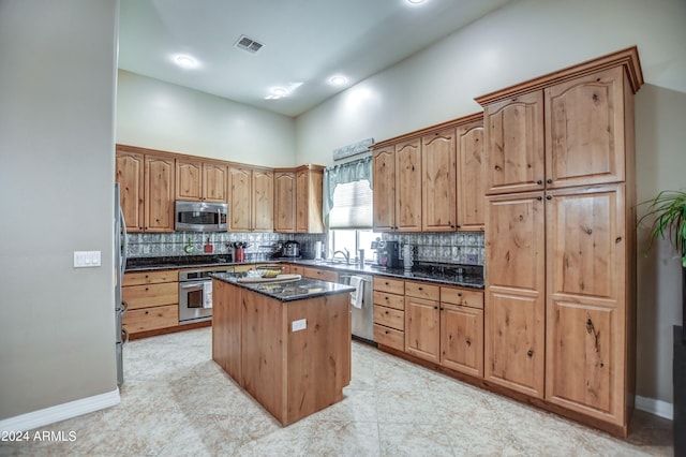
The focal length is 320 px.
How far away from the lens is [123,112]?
452cm

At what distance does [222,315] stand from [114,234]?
1193 mm

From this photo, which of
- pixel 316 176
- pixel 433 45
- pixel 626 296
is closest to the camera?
pixel 626 296

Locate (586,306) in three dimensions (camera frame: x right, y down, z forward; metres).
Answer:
(1.69, 0.54, 2.19)

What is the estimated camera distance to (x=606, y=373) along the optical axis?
209 cm

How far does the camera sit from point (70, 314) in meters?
2.40

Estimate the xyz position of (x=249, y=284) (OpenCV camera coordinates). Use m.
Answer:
(-0.79, 0.47, 2.65)

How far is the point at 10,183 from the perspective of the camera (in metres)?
2.23

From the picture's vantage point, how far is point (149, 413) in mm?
2381

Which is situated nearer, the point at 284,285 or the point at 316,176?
the point at 284,285

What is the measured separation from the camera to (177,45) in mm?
3887

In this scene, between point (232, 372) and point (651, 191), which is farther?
point (232, 372)

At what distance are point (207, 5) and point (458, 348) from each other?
4.13m

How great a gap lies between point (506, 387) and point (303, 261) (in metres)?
3.36

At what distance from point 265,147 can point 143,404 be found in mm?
4501

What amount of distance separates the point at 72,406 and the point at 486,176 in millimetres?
3738

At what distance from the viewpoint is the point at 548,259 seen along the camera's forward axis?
237 cm

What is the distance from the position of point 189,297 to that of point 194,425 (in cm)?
243

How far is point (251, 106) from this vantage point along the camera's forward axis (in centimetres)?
575

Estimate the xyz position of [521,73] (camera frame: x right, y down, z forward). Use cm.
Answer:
(175, -152, 309)

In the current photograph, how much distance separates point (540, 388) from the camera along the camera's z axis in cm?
237

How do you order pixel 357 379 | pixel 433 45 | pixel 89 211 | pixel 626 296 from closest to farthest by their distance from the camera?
pixel 626 296
pixel 89 211
pixel 357 379
pixel 433 45

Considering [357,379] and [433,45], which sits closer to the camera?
[357,379]
